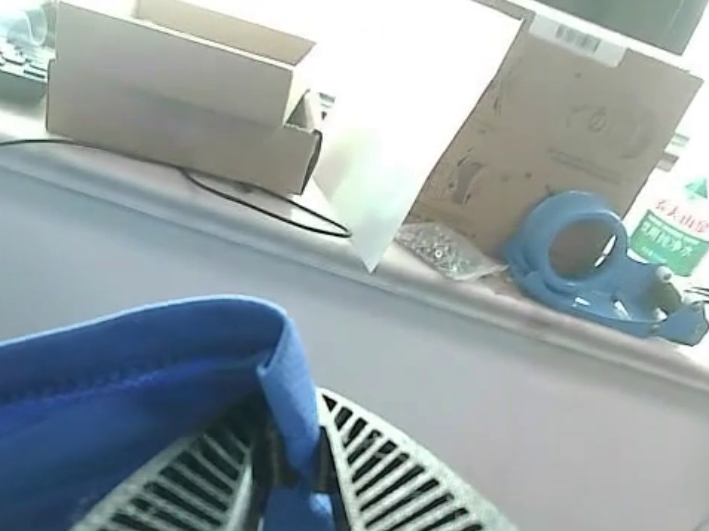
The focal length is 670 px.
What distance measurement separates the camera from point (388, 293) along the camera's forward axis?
59.5 centimetres

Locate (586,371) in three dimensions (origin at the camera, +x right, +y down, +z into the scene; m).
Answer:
(0.214, 0.098, 0.634)

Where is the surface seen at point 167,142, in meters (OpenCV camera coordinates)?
(-0.161, -0.106, 0.580)

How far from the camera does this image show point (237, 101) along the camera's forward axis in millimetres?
569

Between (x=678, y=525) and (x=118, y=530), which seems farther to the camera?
(x=678, y=525)

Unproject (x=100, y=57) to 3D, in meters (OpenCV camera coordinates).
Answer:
(-0.203, -0.166, 0.539)

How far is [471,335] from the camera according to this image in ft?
2.012

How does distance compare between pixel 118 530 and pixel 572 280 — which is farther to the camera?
pixel 572 280

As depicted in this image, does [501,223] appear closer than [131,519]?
No

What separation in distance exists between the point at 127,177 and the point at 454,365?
332 millimetres

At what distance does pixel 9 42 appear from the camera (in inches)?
25.01

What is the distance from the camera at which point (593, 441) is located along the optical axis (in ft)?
2.183

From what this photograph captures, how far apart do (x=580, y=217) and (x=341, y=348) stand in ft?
0.819

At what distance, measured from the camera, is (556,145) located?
0.649 m

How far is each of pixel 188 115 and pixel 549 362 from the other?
0.390 meters

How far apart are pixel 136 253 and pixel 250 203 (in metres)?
0.110

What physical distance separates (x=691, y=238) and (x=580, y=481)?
26.6cm

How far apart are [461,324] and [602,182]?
20.1 centimetres

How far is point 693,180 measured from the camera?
691 mm

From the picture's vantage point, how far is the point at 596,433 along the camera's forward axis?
0.662 meters

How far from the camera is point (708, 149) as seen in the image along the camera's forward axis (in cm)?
68.8
